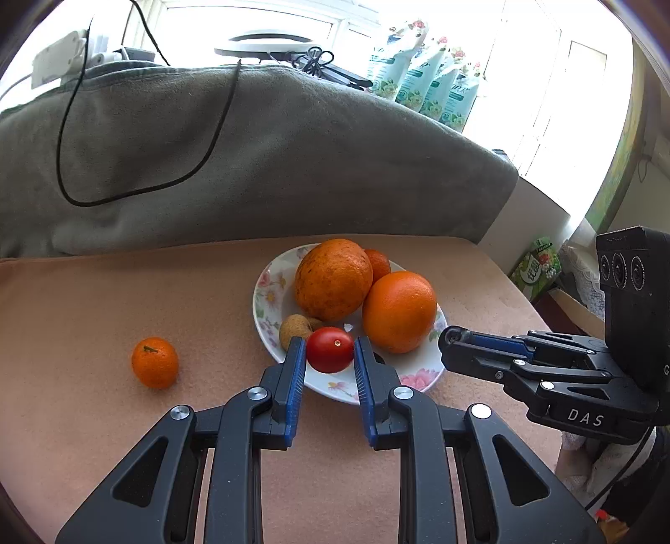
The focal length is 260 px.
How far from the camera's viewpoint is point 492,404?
0.20 m

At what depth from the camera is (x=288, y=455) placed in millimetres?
140

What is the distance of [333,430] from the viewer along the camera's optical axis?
16.1 cm

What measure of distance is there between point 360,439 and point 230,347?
122mm

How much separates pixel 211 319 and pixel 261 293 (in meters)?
0.05

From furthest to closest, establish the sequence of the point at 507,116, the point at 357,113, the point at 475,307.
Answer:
the point at 507,116
the point at 475,307
the point at 357,113

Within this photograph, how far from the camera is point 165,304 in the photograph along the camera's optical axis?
0.20 meters

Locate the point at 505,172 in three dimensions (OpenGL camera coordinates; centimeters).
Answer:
(31.0, 18.7, -35.0)

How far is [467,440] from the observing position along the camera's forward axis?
0.06 meters

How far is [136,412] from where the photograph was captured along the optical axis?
12.4 cm

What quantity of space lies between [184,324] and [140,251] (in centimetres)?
11.0

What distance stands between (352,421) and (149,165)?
27.0 cm

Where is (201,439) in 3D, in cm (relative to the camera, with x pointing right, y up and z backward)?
(-4.2, -5.2, -6.3)

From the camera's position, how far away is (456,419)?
68 mm

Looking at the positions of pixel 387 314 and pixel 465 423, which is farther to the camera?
pixel 387 314

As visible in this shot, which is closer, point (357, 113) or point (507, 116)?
point (357, 113)

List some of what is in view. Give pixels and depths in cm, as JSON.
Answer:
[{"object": "grey blanket", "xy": [251, 168], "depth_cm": 20.3}, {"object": "cherry tomato", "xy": [329, 350], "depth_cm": 11.7}]

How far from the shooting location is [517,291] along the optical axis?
0.38 meters
